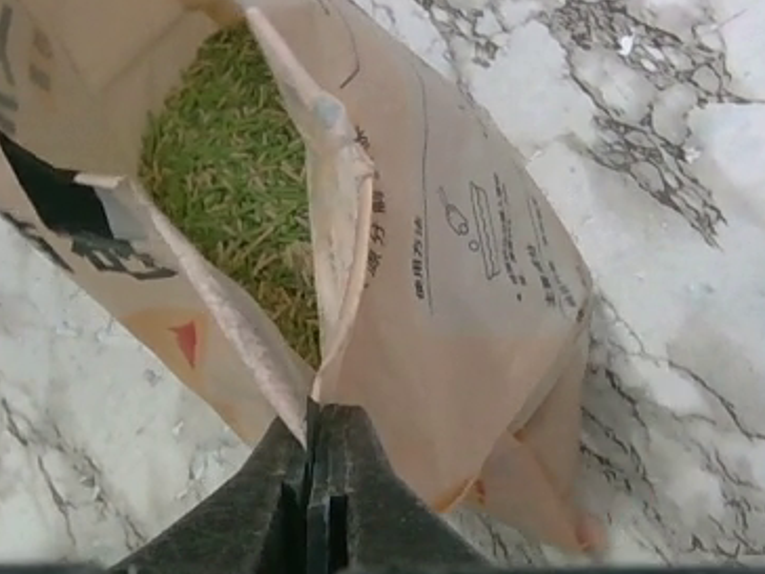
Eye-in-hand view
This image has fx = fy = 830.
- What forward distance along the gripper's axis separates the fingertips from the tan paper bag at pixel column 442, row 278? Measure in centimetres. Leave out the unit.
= 3.2
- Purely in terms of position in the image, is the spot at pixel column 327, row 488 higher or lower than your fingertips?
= lower
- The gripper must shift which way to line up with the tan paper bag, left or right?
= right
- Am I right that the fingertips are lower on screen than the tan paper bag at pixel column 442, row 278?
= yes
